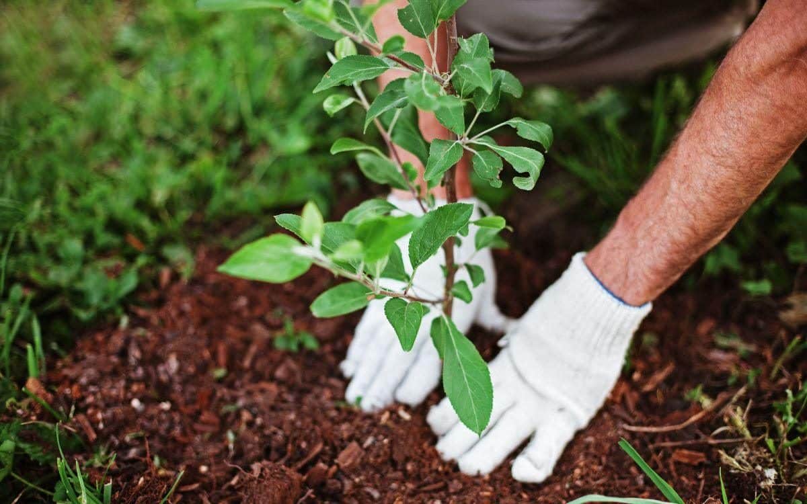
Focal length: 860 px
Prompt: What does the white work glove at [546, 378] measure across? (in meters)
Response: I'd put it at 0.109 meters.

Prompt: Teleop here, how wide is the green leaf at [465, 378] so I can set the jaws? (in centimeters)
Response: Probably around 3.7 centimeters.

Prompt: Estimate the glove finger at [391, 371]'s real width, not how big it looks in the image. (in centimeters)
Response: It's about 2.5 centimeters across.

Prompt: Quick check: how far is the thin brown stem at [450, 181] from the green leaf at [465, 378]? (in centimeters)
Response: Best guess: 16.1 centimeters.

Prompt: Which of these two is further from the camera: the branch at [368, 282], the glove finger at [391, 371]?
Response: The glove finger is deeper.

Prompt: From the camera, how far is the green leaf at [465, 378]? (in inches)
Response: Somewhere near 26.4 inches.

